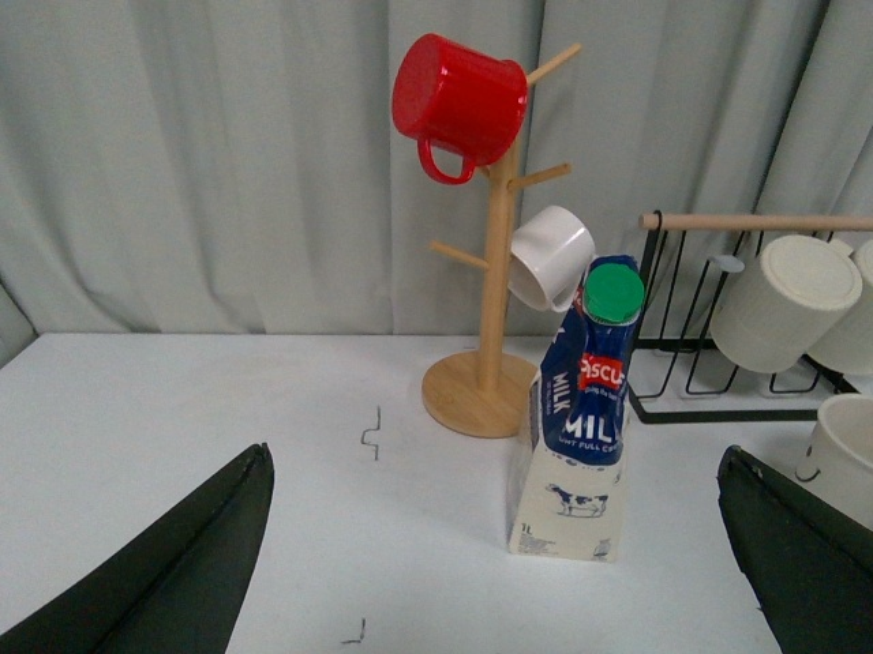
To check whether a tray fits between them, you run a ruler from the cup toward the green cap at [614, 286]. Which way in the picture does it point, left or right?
right
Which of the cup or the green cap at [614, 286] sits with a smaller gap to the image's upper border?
the cup
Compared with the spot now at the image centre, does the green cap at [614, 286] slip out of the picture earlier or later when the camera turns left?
earlier
